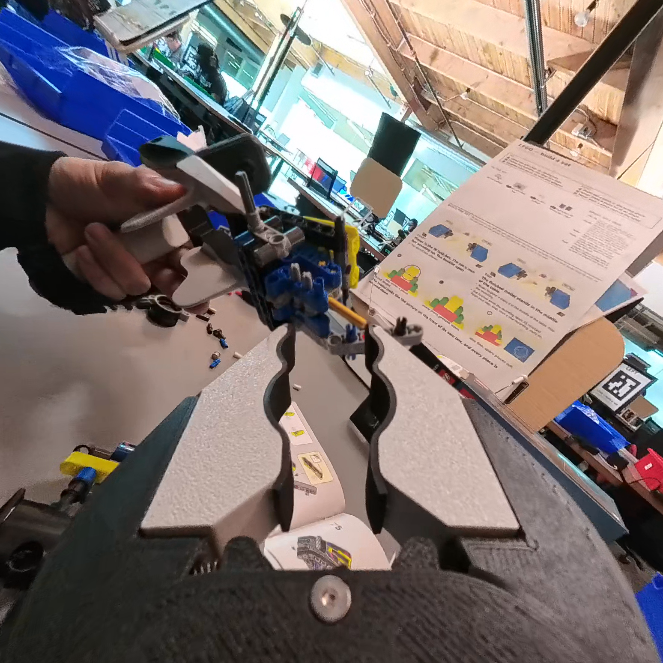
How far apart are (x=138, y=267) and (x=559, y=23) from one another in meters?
5.468

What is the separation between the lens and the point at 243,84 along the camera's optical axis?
17.205 feet

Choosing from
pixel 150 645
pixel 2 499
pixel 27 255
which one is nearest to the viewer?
pixel 150 645

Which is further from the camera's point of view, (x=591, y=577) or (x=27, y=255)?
(x=27, y=255)

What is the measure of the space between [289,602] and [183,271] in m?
0.249

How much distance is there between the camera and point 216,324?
442 mm

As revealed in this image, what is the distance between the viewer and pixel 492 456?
74 mm

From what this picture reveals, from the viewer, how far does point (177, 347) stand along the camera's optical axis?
0.361 m

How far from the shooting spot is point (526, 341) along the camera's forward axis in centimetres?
47.4

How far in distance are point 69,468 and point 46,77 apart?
95.6 centimetres

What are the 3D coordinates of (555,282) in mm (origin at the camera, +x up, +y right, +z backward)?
(67, 321, -501)

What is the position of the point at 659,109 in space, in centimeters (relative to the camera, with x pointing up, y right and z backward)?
(179.6, 269.5, -299.5)

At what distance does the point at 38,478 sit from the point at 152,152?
204 millimetres

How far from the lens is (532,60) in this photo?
3.869 m

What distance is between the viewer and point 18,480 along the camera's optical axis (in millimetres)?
184

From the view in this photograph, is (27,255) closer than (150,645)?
No

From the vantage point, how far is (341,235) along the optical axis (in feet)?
0.566

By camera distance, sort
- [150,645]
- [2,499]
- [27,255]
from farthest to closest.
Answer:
1. [27,255]
2. [2,499]
3. [150,645]

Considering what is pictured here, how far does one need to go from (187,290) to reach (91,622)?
203 millimetres

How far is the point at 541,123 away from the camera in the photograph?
82.9 cm

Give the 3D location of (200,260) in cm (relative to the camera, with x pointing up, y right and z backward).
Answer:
(4.8, -9.2, -24.7)
